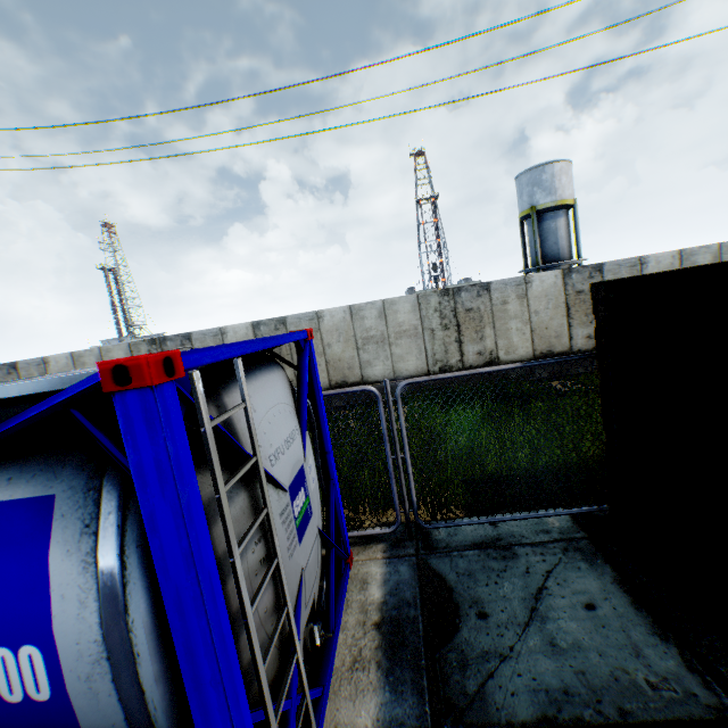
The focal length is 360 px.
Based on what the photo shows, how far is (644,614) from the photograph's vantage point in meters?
3.29

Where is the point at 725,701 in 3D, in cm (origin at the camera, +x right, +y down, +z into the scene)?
(253, 236, 254)

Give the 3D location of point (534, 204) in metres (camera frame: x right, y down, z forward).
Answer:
(13.40, -12.59, 28.67)

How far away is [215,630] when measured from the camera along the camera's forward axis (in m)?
1.65

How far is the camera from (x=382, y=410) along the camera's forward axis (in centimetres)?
469

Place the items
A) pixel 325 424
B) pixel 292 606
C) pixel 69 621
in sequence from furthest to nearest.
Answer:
pixel 325 424
pixel 292 606
pixel 69 621

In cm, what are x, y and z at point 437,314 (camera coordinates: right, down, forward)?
(258, -174, 1282)

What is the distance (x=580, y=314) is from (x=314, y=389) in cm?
1156

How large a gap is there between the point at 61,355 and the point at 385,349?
12.6m

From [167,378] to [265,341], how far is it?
129cm

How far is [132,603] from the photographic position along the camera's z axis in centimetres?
170

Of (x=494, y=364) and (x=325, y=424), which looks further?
(x=494, y=364)

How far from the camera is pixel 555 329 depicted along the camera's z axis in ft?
41.2

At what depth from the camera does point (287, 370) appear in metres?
13.5

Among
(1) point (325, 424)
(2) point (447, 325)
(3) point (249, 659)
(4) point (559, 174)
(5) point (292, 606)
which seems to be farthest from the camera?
(4) point (559, 174)

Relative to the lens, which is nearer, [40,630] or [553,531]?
[40,630]

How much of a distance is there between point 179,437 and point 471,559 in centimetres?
402

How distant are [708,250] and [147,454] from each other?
16437mm

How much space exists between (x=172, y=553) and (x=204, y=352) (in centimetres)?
95

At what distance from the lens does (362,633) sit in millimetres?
3584

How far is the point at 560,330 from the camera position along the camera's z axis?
12562 millimetres

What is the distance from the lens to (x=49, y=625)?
174cm

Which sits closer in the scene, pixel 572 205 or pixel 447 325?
pixel 447 325
